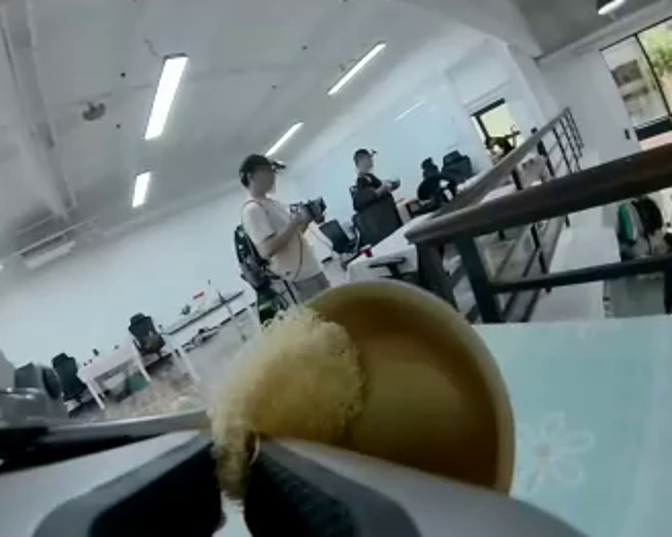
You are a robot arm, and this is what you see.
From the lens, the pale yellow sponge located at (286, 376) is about 0.4 ft away.
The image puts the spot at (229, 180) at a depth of 20.5 ft.
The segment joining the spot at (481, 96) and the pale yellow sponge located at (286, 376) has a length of 17.9 ft.
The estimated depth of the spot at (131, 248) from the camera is 15.9 ft.
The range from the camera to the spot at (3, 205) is 9.0 ft.
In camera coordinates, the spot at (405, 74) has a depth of 15.7 ft.
